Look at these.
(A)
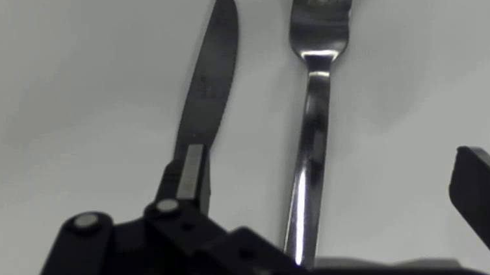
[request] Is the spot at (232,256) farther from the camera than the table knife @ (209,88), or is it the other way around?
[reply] The table knife @ (209,88)
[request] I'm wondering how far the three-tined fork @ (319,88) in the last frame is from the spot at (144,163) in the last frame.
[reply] Around 3.2 inches
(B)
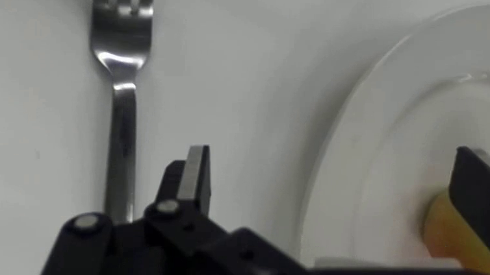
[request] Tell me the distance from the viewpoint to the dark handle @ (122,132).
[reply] Around 7.6 inches
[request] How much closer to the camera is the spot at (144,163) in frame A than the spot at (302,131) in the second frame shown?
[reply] 1.6 inches
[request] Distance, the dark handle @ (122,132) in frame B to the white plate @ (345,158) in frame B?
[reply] Around 4.6 inches
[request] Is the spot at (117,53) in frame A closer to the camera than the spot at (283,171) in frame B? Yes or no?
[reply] Yes
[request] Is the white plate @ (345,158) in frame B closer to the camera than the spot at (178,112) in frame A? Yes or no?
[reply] No
